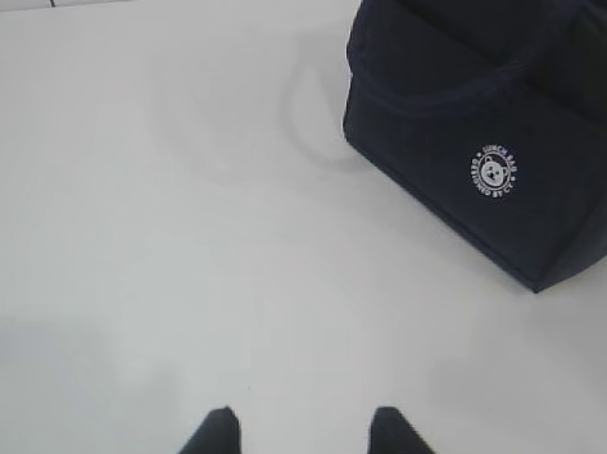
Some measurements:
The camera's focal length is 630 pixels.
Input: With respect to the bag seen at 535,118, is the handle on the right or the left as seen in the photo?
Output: left
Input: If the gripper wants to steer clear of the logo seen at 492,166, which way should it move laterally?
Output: left
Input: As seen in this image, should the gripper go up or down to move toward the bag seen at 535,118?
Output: up
